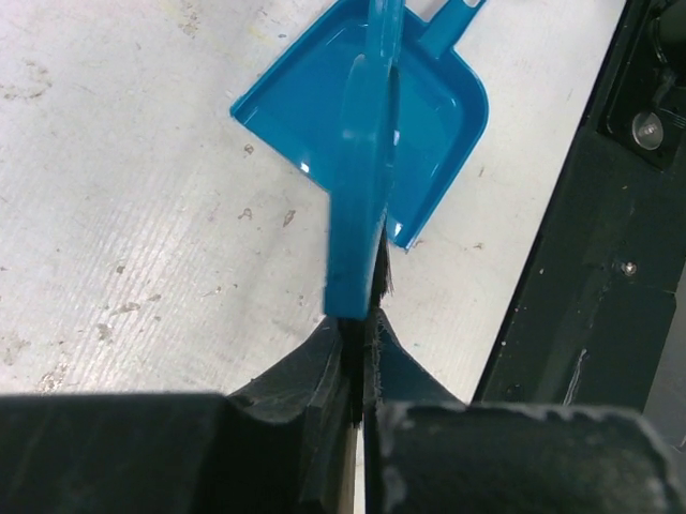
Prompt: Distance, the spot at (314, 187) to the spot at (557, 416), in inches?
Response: 10.0 inches

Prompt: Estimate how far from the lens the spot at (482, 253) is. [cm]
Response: 30.3 centimeters

